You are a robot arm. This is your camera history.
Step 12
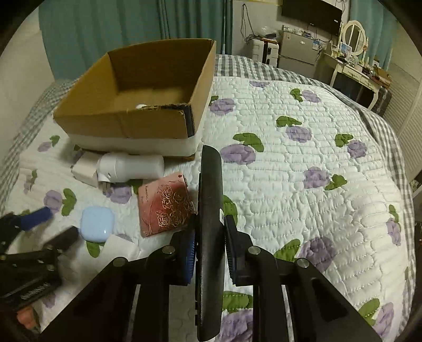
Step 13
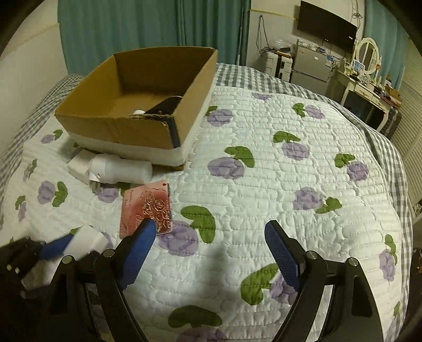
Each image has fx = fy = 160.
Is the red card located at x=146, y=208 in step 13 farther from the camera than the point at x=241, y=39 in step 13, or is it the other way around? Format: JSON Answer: {"result": "point at x=241, y=39 in step 13"}
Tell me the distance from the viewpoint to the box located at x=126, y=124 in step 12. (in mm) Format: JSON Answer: {"result_mm": 153}
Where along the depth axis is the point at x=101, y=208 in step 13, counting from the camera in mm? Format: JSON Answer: {"result_mm": 189}
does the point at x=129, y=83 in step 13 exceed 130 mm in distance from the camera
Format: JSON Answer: {"result": true}
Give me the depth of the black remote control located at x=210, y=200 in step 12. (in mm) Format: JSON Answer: {"result_mm": 111}
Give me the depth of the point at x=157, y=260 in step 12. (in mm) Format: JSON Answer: {"result_mm": 66}
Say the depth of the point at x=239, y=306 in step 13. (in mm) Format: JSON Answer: {"result_mm": 114}
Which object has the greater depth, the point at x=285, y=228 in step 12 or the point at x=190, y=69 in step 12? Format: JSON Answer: {"result": "point at x=190, y=69 in step 12"}
